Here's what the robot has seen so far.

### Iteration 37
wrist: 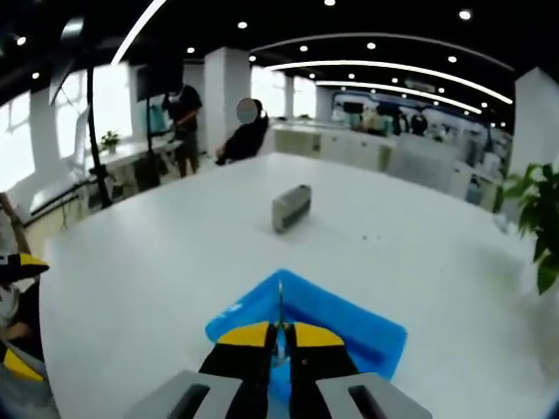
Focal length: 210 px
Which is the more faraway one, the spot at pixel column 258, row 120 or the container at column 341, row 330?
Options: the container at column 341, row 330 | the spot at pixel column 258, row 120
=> the spot at pixel column 258, row 120
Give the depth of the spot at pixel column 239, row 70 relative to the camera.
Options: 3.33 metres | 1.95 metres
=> 3.33 metres
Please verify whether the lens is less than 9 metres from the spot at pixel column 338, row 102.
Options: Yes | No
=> Yes
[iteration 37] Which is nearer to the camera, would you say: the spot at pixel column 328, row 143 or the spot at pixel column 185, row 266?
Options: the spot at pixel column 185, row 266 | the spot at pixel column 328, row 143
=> the spot at pixel column 185, row 266

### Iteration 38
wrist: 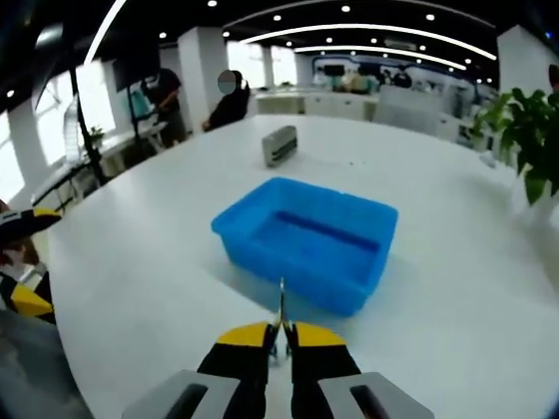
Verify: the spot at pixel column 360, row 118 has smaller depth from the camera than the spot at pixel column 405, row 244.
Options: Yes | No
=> No
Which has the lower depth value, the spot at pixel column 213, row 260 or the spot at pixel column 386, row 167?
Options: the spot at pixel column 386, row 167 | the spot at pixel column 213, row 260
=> the spot at pixel column 213, row 260
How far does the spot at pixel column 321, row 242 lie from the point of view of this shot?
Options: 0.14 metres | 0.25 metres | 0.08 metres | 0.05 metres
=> 0.25 metres
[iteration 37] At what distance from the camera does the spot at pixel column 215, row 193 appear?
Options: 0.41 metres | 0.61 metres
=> 0.61 metres
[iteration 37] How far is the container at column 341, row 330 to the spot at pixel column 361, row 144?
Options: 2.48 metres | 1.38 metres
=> 2.48 metres

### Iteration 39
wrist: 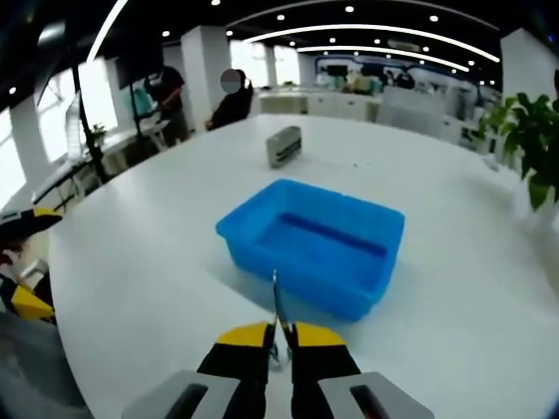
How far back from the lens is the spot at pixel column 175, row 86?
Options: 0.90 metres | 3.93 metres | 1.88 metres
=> 1.88 metres
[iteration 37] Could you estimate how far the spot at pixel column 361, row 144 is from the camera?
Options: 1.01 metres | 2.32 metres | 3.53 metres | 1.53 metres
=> 2.32 metres
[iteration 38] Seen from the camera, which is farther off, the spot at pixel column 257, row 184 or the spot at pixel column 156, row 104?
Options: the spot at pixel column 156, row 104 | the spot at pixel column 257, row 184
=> the spot at pixel column 156, row 104

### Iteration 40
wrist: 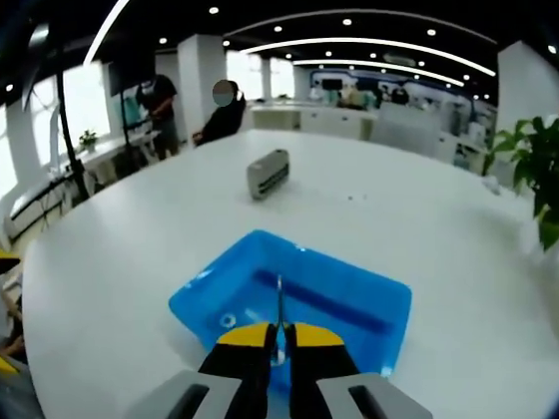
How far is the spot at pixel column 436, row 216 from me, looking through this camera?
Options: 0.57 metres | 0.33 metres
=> 0.33 metres
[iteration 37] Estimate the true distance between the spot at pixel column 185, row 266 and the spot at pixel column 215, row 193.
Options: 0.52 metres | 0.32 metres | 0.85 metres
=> 0.32 metres

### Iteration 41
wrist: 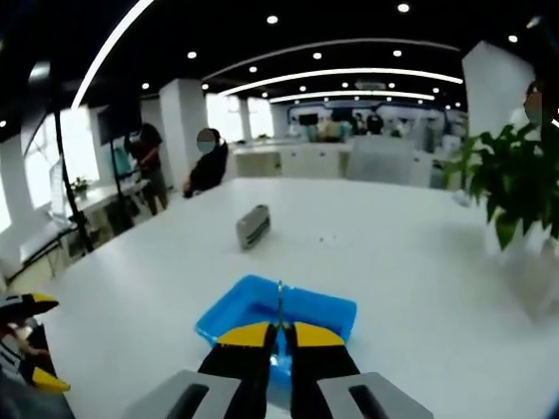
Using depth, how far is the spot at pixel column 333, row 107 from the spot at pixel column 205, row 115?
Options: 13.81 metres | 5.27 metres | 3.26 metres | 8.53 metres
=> 3.26 metres
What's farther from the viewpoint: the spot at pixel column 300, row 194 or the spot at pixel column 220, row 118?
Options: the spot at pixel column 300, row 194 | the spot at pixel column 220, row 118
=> the spot at pixel column 220, row 118

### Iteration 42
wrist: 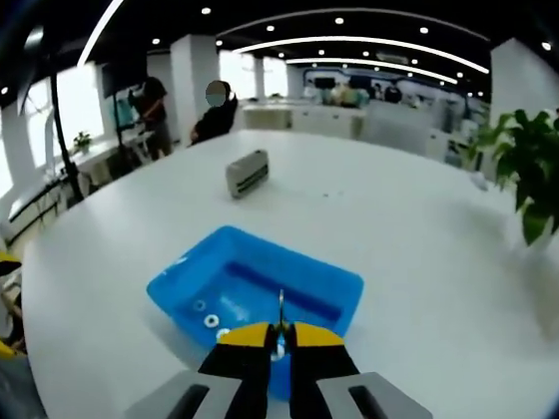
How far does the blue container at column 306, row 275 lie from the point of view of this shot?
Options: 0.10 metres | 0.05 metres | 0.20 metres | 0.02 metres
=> 0.20 metres
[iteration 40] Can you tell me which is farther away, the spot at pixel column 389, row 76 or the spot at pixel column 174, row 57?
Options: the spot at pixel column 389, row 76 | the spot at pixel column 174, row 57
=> the spot at pixel column 389, row 76
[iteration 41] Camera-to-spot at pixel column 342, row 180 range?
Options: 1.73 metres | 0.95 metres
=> 0.95 metres
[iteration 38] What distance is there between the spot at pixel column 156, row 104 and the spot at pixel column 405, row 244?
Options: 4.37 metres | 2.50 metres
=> 2.50 metres
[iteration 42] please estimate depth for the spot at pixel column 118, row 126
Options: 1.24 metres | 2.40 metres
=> 1.24 metres
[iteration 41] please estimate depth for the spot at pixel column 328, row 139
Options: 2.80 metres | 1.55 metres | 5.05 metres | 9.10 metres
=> 5.05 metres
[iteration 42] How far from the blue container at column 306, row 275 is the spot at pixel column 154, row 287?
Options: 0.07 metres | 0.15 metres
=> 0.15 metres
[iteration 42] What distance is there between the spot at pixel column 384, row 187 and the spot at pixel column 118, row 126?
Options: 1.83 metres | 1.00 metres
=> 1.83 metres
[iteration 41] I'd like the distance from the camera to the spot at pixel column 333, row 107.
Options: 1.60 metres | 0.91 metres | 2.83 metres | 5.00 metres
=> 5.00 metres
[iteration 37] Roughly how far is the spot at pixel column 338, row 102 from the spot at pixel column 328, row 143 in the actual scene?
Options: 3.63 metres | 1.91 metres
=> 3.63 metres
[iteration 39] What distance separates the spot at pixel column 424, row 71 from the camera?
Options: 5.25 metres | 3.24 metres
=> 3.24 metres
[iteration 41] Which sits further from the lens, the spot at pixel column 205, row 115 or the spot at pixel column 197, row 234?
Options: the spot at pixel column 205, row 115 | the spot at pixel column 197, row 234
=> the spot at pixel column 205, row 115
